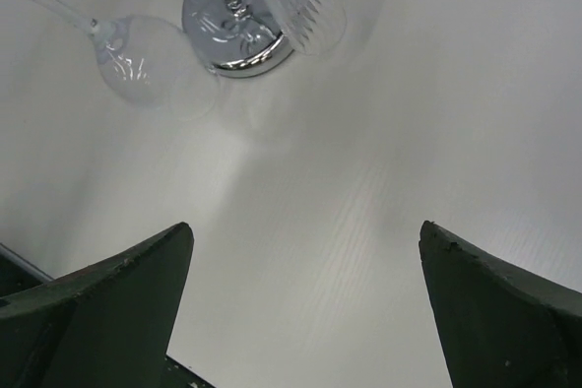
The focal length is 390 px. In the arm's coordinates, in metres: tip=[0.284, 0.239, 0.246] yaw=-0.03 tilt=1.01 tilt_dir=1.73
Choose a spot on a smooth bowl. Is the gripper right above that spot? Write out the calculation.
Smooth bowl: at (158, 67)
Going straight down, the gripper lands at: (377, 224)
Error right in the picture ≈ -0.255 m
Error up in the picture ≈ 0.182 m
Picture right, in the arm's axes = (cos(yaw), sin(yaw)) = (cos(-0.03), sin(-0.03)) = (1.000, -0.030)
Picture up, in the arm's axes = (-sin(yaw), cos(yaw)) = (0.030, 1.000)
Move = error right × picture right + error up × picture up = -0.255 × (1.000, -0.030) + 0.182 × (0.030, 1.000) = (-0.250, 0.190) m
Target = tip + move = (0.284, 0.239) + (-0.250, 0.190) = (0.034, 0.429) m
Distance to move = √((-0.250)² + 0.190²) = 0.314 m
Lined up (within 0.02 m)? 0.314 ≥ 0.02, so no
